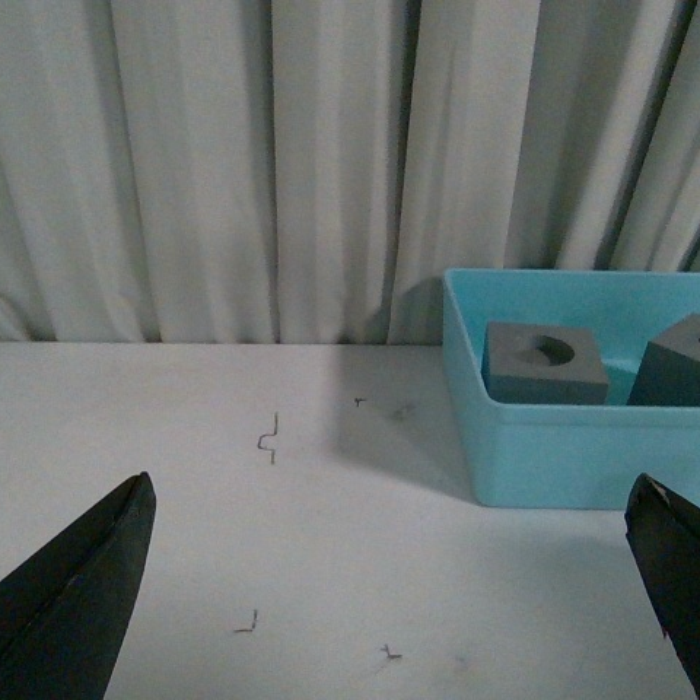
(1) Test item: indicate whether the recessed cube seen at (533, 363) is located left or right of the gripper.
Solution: right
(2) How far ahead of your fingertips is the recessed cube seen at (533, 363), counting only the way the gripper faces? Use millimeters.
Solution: 327 millimeters
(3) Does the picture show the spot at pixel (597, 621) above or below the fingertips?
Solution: below
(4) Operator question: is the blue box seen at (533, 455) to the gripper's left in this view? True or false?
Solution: false
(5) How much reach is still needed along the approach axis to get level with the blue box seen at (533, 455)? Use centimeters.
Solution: 24.4 centimeters
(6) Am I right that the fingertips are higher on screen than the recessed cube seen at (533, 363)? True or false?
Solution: false
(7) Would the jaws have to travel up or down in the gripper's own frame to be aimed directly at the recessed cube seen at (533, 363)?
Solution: down
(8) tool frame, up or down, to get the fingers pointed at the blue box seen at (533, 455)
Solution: down
